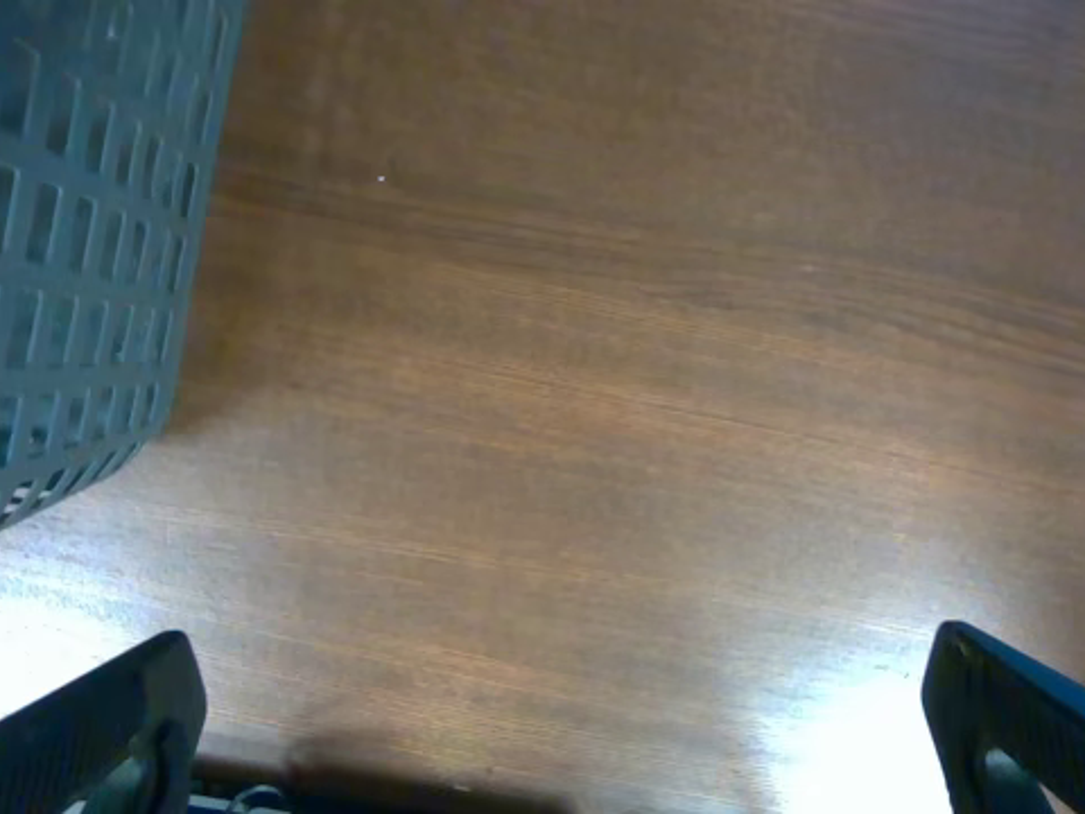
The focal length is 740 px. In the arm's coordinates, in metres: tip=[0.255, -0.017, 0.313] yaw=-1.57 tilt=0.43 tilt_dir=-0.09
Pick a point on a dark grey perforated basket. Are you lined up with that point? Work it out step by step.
Dark grey perforated basket: at (32, 105)
Where the gripper would land: (544, 452)
Error right in the picture ≈ -0.163 m
Error up in the picture ≈ 0.123 m
Picture right, in the arm's axes = (cos(yaw), sin(yaw)) = (cos(-1.57), sin(-1.57)) = (0.001, -1.000)
Picture up, in the arm's axes = (-sin(yaw), cos(yaw)) = (1.000, 0.001)
Move = error right × picture right + error up × picture up = -0.163 × (0.001, -1.000) + 0.123 × (1.000, 0.001) = (0.123, 0.163) m
Target = tip + move = (0.255, -0.017) + (0.123, 0.163) = (0.378, 0.146) m
Distance to move = √(0.123² + 0.163²) = 0.204 m
Lined up (within 0.02 m)? 0.204 ≥ 0.02, so no
